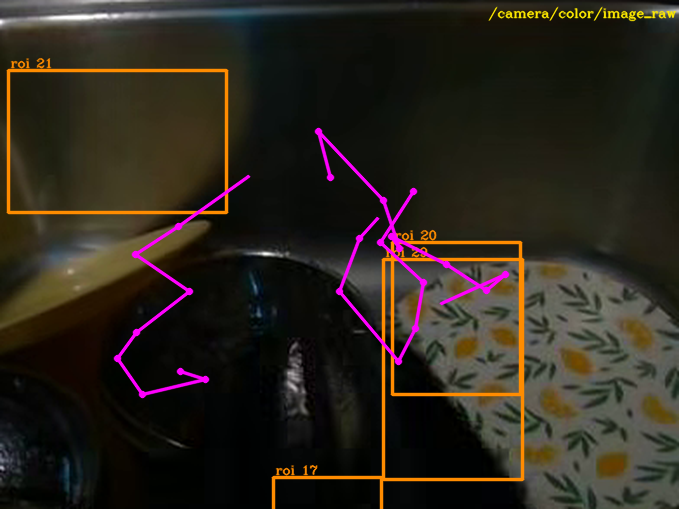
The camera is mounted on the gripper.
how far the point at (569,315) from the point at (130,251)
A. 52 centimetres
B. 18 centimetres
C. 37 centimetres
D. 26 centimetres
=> D.
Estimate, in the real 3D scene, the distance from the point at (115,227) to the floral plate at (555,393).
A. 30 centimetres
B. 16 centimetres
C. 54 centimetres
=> A.
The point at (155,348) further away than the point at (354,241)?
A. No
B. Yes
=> A.
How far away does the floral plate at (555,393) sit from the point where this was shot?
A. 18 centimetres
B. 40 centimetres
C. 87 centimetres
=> B.
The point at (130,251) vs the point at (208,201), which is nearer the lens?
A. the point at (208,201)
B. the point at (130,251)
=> B.
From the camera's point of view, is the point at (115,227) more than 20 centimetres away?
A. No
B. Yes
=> B.
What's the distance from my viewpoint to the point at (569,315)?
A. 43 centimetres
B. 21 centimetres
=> A.
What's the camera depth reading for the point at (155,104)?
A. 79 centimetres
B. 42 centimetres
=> B.
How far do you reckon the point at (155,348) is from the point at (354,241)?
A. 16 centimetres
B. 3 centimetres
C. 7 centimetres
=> A.
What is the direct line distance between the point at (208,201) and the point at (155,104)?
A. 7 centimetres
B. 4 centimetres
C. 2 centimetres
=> A.
